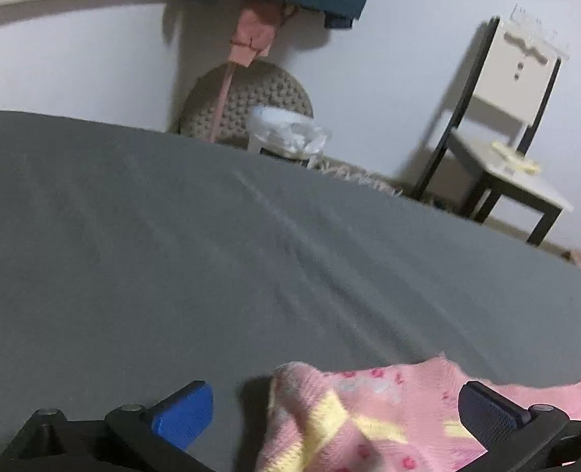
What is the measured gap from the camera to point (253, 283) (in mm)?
226

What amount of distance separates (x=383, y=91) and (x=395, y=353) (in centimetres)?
132.9

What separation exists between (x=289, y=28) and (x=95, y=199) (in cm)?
123.7

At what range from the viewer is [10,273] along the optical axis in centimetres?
17.9

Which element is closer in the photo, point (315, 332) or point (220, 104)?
point (315, 332)

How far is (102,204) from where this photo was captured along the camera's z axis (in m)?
0.249

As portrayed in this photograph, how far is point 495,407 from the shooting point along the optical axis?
9.3 cm

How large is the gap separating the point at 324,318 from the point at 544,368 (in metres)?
0.179

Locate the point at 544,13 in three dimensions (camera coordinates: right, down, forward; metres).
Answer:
(0.942, -0.936, 1.089)

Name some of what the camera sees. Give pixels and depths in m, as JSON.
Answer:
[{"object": "grey-sheeted bed", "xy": [180, 243], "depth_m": 0.239}]

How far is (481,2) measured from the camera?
3.675 feet

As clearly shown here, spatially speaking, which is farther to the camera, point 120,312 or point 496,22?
point 496,22

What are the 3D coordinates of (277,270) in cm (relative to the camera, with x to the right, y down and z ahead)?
(-0.8, 2.1, 24.1)

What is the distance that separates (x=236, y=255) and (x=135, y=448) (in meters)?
0.175

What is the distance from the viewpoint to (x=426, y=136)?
55.93 inches

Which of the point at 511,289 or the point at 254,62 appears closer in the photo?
the point at 511,289

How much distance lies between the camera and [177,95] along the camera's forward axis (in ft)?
4.192

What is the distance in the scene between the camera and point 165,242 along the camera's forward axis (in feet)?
0.771
